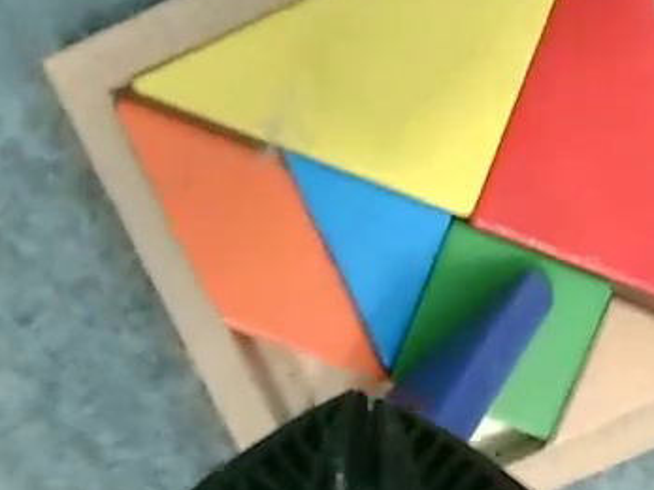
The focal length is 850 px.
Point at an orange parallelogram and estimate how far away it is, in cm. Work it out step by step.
Location: (245, 242)
Opposite edges: (193, 268), (304, 212)
Apparent size = sqrt((304 - 193)^2 + (268 - 212)^2) = 124 px
Physical size ≈ 2.5 cm
Distance from the camera = focal length * physical size / apparent size = 850 * 2.5 / 124 = 17.1 cm
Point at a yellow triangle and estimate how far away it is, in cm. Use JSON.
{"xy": [370, 63], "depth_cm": 16.0}
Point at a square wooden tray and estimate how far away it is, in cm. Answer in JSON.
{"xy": [87, 112], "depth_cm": 16.1}
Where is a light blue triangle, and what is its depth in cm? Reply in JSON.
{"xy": [377, 242], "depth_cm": 16.6}
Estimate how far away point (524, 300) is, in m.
0.163
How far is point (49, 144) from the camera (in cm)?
17.0
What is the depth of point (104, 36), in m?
0.158
